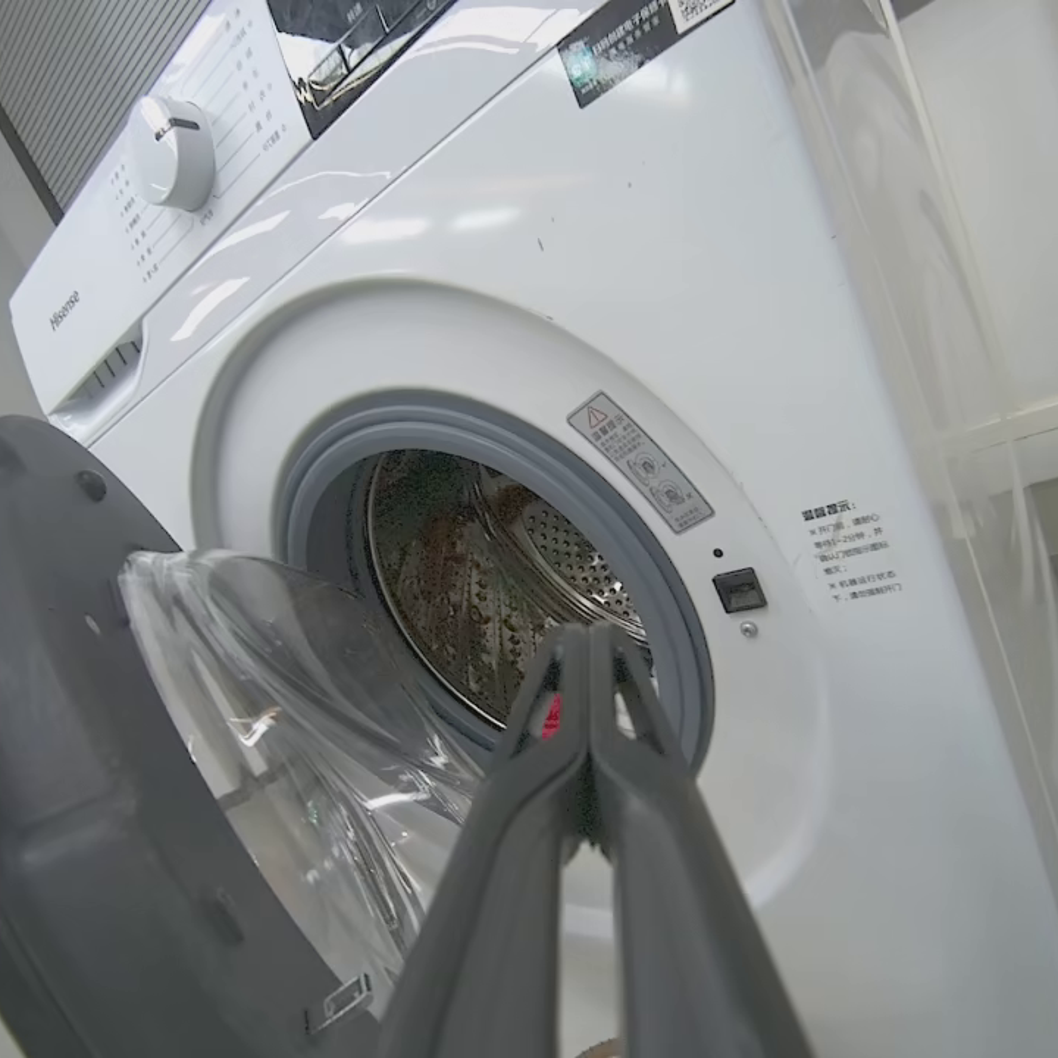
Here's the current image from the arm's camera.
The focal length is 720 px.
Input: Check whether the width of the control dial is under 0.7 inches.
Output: no
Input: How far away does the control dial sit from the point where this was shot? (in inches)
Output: 14.2
